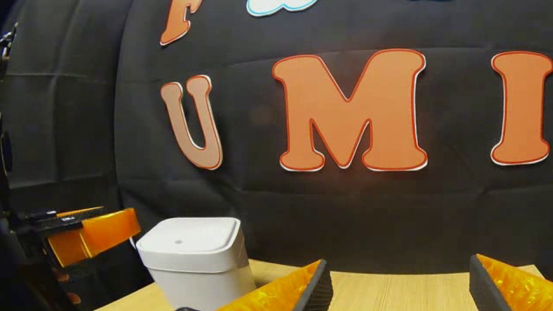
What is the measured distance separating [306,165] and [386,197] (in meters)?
0.220

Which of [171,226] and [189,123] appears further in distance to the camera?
[189,123]

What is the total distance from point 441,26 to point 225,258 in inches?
28.32

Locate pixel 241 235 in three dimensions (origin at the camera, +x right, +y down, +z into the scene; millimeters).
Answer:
(-81, 180, 556)

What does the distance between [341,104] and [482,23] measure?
424 millimetres

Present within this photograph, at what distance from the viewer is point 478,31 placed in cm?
47.9

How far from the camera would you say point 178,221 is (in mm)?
592

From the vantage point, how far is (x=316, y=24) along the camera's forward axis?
25.65 inches

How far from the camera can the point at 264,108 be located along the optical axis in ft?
2.446

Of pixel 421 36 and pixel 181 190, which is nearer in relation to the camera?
pixel 421 36

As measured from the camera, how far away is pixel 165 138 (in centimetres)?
80.6

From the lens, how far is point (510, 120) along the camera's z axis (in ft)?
1.583

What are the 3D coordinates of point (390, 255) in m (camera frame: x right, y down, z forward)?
(0.289, 0.319, 0.684)

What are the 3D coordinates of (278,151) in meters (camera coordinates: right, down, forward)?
(0.004, -0.013, 0.748)

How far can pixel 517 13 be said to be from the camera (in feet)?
1.384

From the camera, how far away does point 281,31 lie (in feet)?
2.278

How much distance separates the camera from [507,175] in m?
0.513

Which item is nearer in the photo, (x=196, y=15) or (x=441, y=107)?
(x=441, y=107)

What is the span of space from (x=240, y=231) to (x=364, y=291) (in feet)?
1.267

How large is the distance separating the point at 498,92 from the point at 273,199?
665mm

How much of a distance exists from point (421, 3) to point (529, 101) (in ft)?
1.293
